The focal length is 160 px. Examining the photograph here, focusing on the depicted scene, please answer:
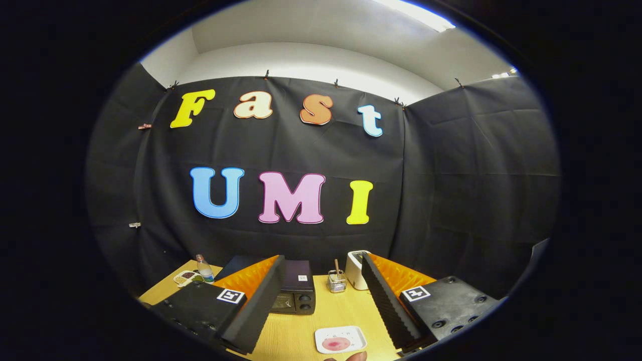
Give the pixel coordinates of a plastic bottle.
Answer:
(204, 268)

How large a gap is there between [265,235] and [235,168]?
17.13 inches

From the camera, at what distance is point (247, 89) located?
736 mm

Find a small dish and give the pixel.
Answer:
(184,277)

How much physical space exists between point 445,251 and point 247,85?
5.653ft

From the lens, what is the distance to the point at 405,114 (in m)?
1.040

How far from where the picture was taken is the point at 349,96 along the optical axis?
0.913 meters

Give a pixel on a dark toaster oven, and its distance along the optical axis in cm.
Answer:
(296, 293), 39.5 cm

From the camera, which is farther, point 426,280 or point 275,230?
point 275,230

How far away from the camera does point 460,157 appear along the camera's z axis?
70.5 centimetres

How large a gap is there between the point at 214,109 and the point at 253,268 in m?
1.014

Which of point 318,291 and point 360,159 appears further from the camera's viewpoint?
point 360,159

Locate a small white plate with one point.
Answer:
[341, 339]

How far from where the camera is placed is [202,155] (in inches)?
26.72

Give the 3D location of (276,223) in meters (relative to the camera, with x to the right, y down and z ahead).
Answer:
(-0.255, 0.245, 0.791)

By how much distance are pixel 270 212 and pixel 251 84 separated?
897mm

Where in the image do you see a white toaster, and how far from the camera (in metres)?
[357,269], 0.642 metres

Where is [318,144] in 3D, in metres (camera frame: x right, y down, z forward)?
(-0.040, -0.237, 0.855)

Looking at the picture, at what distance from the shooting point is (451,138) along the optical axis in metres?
0.748

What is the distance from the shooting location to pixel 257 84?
2.461 ft

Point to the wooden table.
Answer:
[346,311]

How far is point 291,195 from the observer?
812 mm
